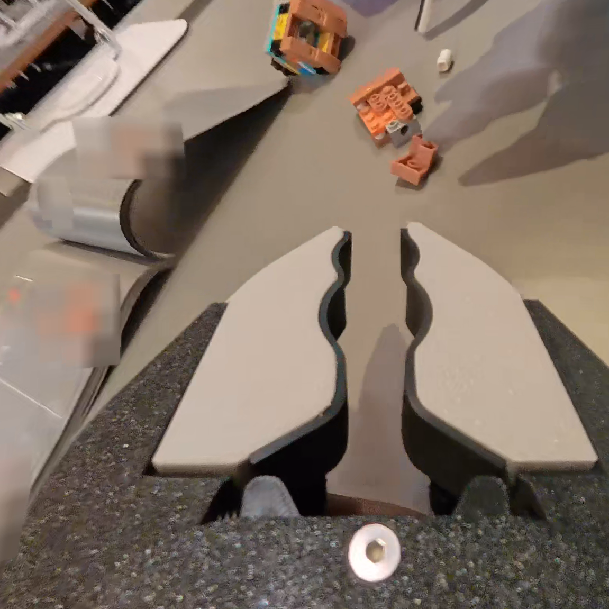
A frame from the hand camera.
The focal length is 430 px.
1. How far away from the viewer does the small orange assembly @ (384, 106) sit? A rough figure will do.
22 centimetres
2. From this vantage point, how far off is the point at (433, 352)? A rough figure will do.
8 centimetres
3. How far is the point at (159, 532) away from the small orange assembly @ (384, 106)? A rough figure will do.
22 centimetres
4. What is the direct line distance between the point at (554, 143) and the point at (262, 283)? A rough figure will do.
15 centimetres
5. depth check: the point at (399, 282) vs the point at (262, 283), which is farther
the point at (399, 282)
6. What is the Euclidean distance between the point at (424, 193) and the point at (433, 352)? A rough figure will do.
13 centimetres
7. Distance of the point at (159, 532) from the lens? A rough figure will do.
6 centimetres
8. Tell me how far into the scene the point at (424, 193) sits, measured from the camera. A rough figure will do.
19 centimetres
